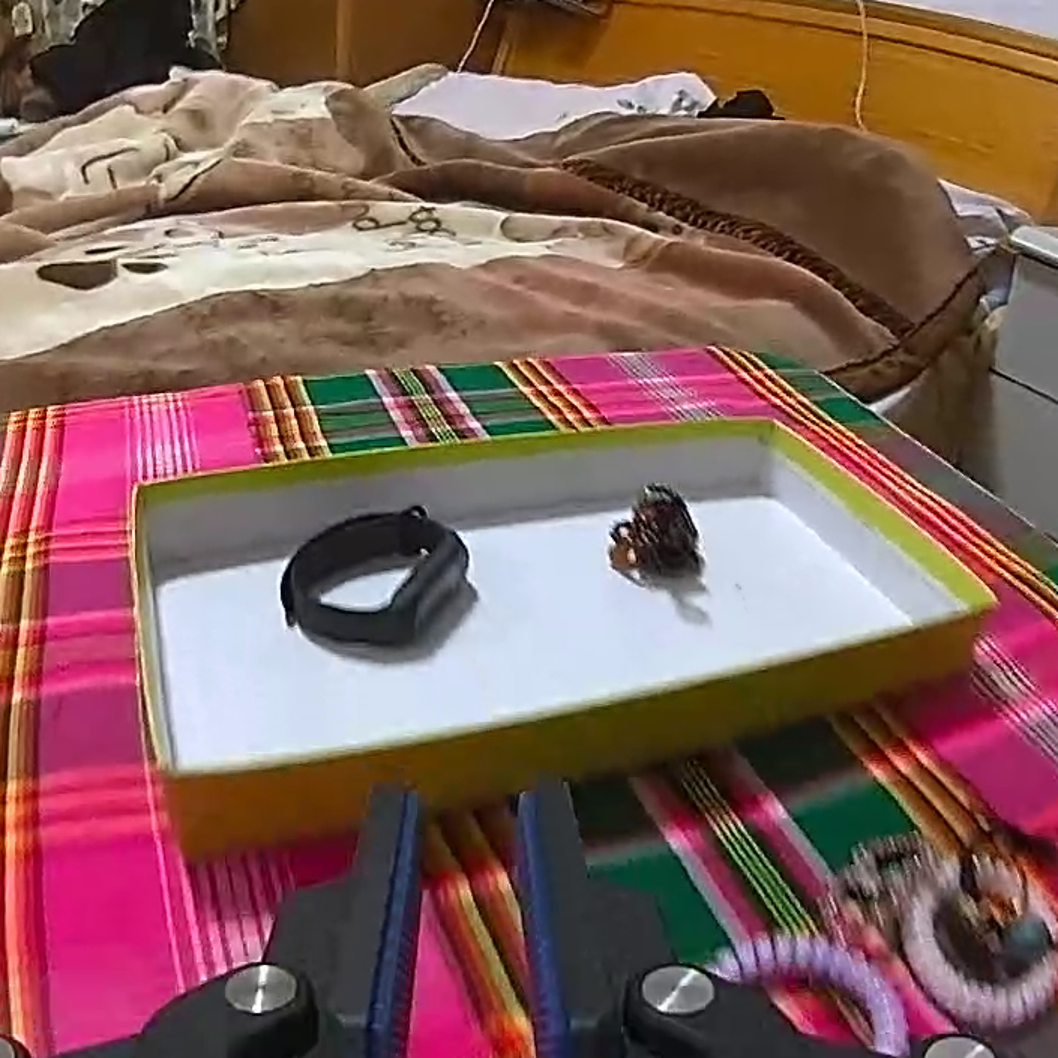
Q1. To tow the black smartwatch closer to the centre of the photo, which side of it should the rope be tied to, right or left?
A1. Right

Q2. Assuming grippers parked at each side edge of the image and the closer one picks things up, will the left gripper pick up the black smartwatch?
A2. Yes

